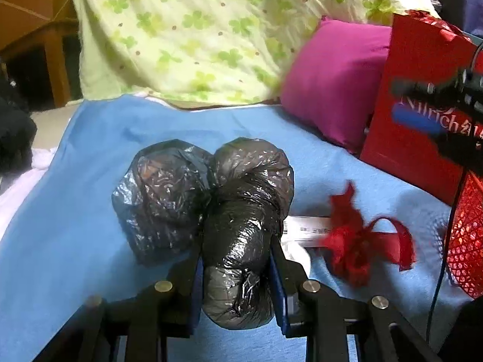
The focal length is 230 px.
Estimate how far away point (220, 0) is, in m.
0.757
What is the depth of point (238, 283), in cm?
9.6
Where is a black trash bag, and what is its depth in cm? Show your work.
Position in the image: (252, 199)
Opposite edges: (203, 228), (270, 238)
Apparent size = √((270 - 203)² + (238 - 228)²) = 68 px
Actual size ≈ 3.3 cm
Distance from the camera = focal length × actual size / apparent size = 230 × 3.3 / 68 = 11.2 cm
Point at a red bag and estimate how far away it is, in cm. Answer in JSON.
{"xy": [409, 148], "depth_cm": 35.2}
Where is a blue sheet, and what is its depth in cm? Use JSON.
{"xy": [63, 250], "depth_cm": 26.6}
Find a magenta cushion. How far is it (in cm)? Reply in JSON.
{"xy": [331, 83], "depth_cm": 47.2}
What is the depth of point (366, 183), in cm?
39.1
